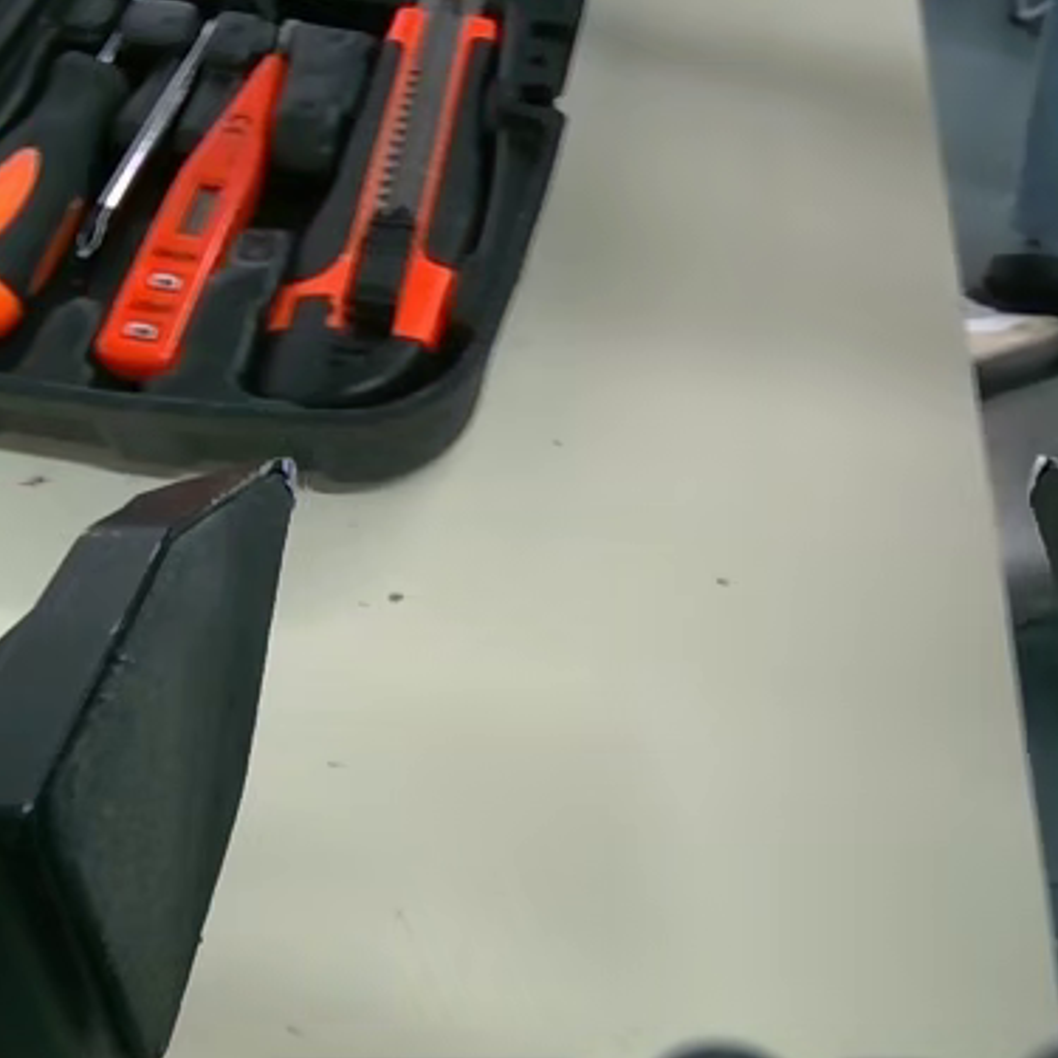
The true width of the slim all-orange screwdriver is 1.9 cm.
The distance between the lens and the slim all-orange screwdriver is 24.9 cm.
